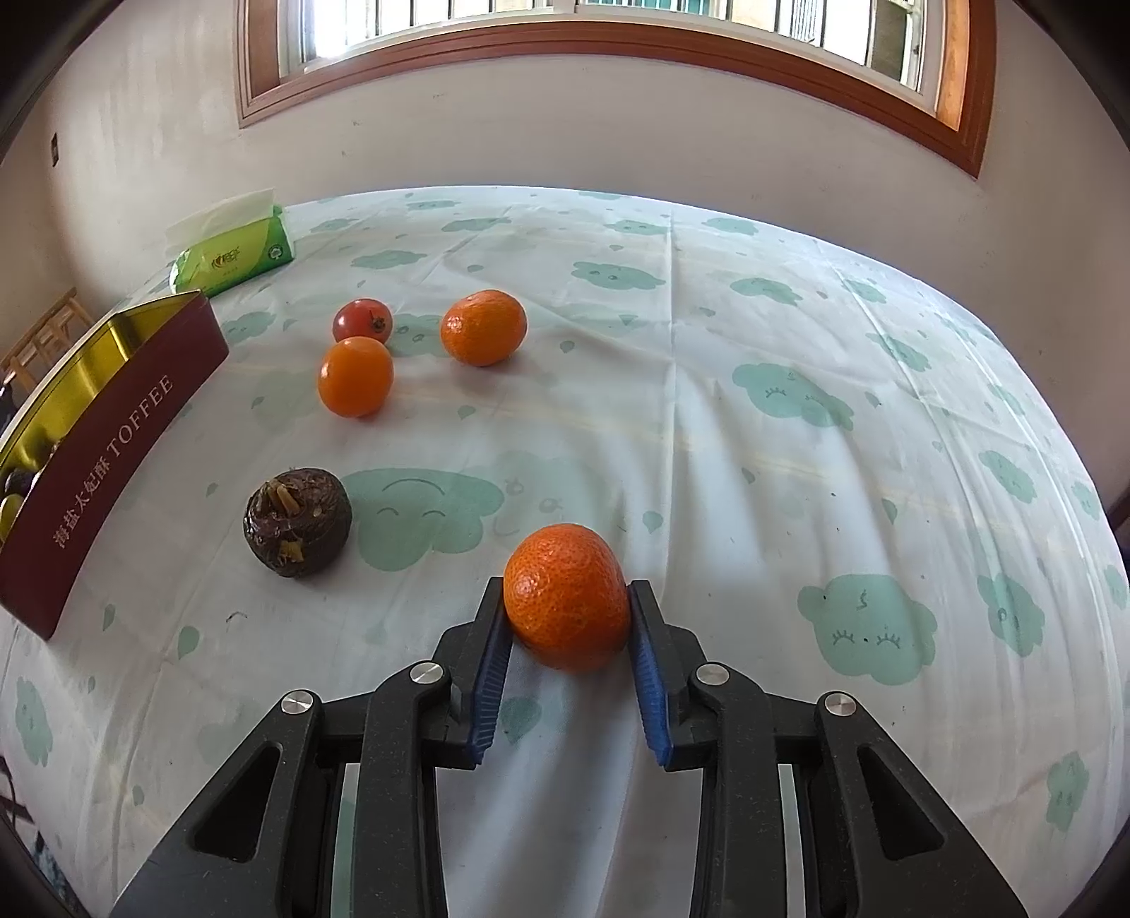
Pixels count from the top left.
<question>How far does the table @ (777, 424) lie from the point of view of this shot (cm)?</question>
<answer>Along the camera's viewing axis, the table @ (777, 424) is 18.4 centimeters out.</answer>
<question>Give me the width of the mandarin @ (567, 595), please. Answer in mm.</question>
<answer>To grasp the mandarin @ (567, 595), the gripper must open about 30 millimeters.</answer>
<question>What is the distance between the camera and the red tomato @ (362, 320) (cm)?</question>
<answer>In this image, the depth of the red tomato @ (362, 320) is roughly 19.5 centimeters.</answer>
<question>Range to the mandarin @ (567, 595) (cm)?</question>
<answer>Measured from the camera, the mandarin @ (567, 595) is 9.6 centimeters away.</answer>
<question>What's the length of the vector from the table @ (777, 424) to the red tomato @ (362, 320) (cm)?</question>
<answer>The table @ (777, 424) and the red tomato @ (362, 320) sit about 21.1 centimeters from each other.</answer>
